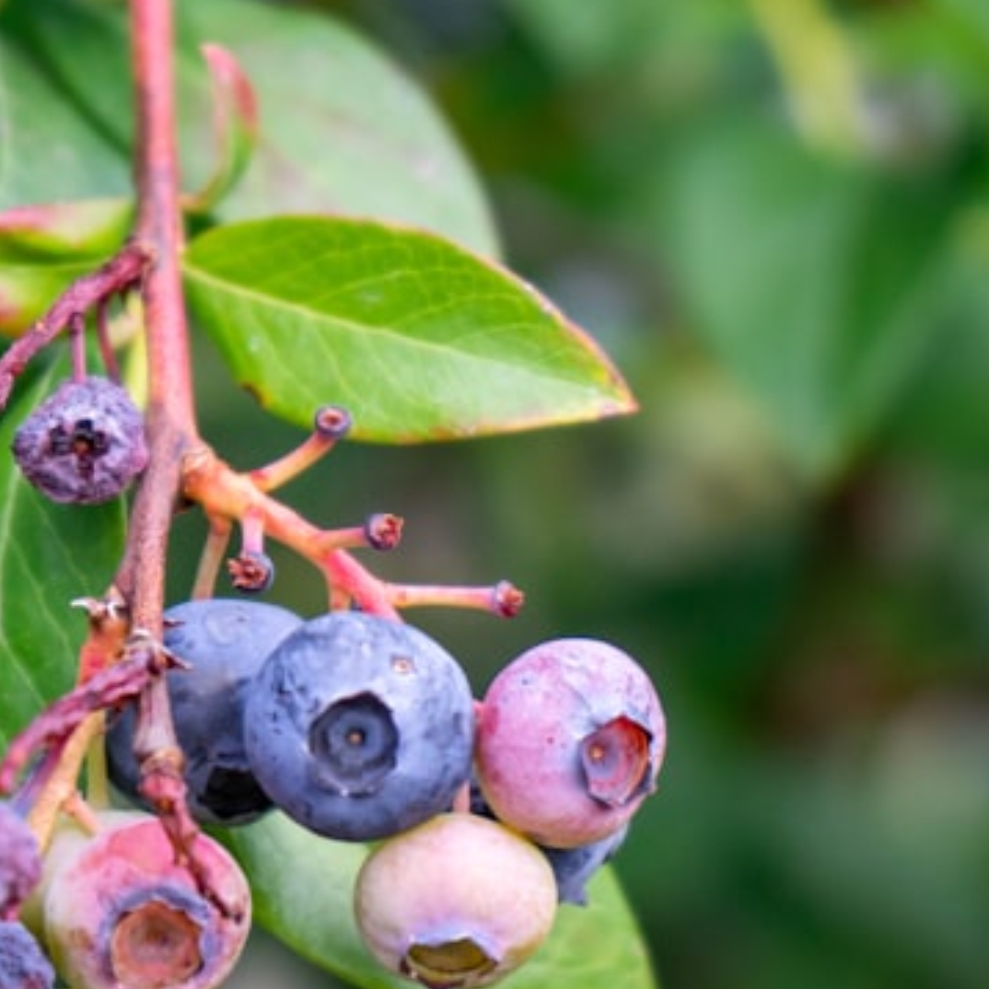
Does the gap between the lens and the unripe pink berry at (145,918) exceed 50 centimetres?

No

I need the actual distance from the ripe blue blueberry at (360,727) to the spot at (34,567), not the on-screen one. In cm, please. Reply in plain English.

Straight-line distance, the ripe blue blueberry at (360,727) to the spot at (34,567): 3.9 centimetres.

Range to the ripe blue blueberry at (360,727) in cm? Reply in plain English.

The range from the camera to the ripe blue blueberry at (360,727) is 24.0 centimetres.

